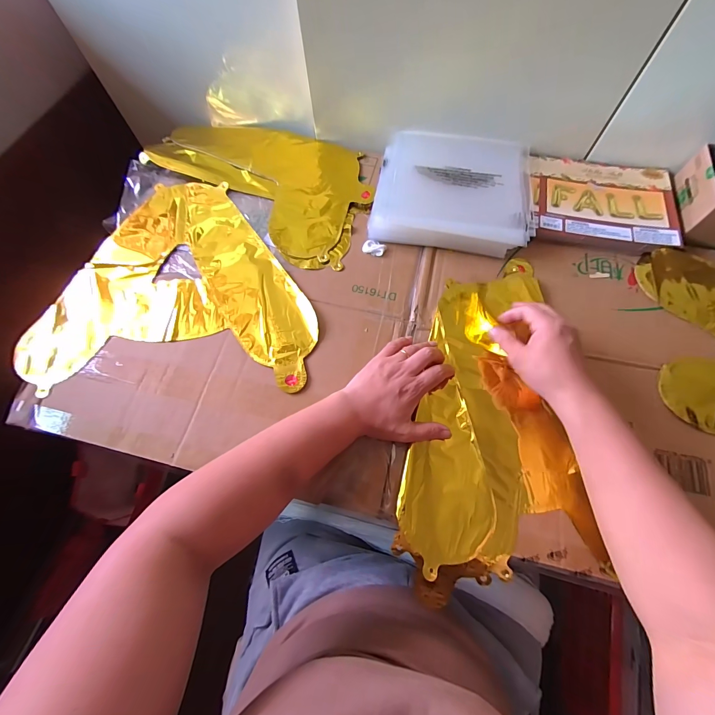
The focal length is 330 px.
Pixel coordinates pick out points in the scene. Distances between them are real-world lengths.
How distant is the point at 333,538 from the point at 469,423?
0.306 metres

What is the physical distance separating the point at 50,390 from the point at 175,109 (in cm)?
76.0

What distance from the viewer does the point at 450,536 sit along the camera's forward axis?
35.5 cm

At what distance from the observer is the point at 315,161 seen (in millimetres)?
618

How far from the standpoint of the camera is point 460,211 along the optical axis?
0.506 m

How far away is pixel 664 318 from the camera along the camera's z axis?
45.3 cm

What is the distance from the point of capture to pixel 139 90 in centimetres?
76.8

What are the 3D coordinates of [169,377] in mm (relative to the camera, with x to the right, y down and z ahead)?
(-248, 27, 441)

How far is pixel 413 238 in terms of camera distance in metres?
0.502

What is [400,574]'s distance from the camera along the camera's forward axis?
1.458 ft

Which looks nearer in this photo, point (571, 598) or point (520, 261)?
point (520, 261)

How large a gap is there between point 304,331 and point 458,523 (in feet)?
0.964

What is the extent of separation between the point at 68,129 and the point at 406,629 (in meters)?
1.148

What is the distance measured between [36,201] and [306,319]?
76.0 cm

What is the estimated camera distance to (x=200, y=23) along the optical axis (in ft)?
2.320

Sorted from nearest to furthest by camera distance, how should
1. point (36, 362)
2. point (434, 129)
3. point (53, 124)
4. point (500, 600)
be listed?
point (36, 362)
point (500, 600)
point (434, 129)
point (53, 124)

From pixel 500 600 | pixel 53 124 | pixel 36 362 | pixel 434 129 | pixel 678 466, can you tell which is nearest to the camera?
pixel 678 466

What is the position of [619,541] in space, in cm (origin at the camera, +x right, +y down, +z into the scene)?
(22.5, 15.8, 28.7)

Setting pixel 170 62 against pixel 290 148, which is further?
pixel 170 62

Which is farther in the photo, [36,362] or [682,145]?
[682,145]

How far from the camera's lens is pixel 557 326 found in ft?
1.152

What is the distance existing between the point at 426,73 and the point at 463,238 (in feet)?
0.999

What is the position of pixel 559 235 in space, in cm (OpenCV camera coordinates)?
(29.7, -17.9, 49.1)
